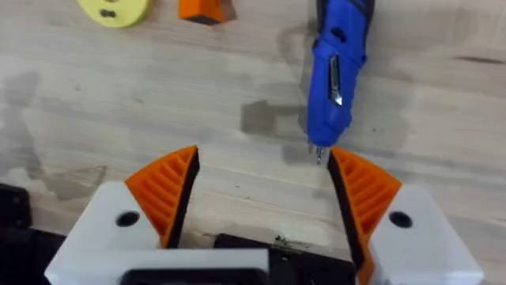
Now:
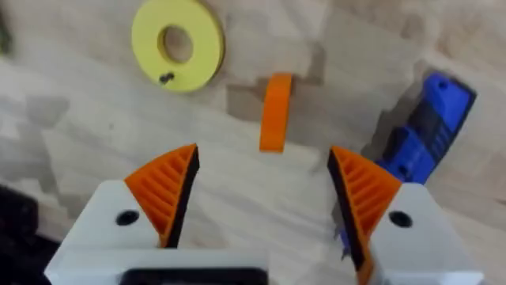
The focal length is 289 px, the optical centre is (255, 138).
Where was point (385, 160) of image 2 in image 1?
[317, 33]
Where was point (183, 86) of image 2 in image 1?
[124, 21]
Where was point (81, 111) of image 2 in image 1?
[50, 80]
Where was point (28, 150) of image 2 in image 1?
[12, 135]
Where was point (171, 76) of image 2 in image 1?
[113, 14]
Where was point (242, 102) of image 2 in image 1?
[182, 26]
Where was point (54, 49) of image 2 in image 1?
[19, 25]
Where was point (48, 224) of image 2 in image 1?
[40, 213]
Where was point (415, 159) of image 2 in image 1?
[340, 17]
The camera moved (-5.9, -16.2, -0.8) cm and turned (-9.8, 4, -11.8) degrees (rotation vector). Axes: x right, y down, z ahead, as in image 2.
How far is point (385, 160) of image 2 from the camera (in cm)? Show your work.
Match in image 1: (317, 33)
Lens distortion: small
Without the rotation = (317, 33) rotated by (9.8, -4, 11.8) degrees = (327, -10)
Parallax in y = -10 - 160 = -170 px
Pixels from centre = -10 - 138 = -148 px
Depth = (focal length * move down - pixels from centre * move ahead) / parallax = (289 * (-16.2) - (-148) * (-0.8)) / (-170) = (-4681.8 - 118.4) / (-170) = -4800.2 / (-170) = 28.2 cm
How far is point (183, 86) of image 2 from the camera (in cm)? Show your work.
Match in image 1: (124, 21)
Lens distortion: small
Without the rotation = (124, 21) rotated by (9.8, -4, 11.8) degrees = (120, -78)
Parallax in y = -78 - 86 = -164 px
Pixels from centre = -78 - 138 = -216 px
Depth = (focal length * move down - pixels from centre * move ahead) / parallax = (289 * (-16.2) - (-216) * (-0.8)) / (-164) = (-4681.8 - 172.8) / (-164) = -4854.6 / (-164) = 29.6 cm
